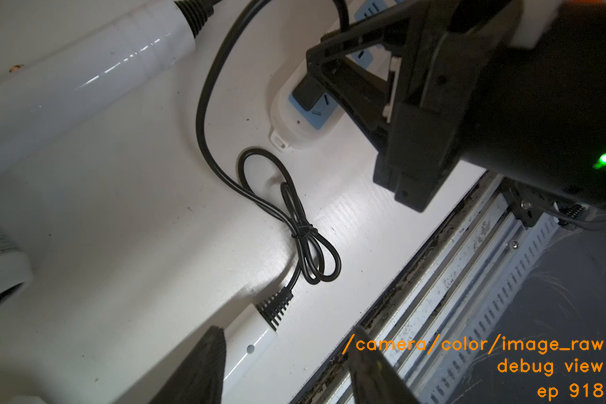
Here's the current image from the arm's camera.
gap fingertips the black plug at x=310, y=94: 15.9 cm.
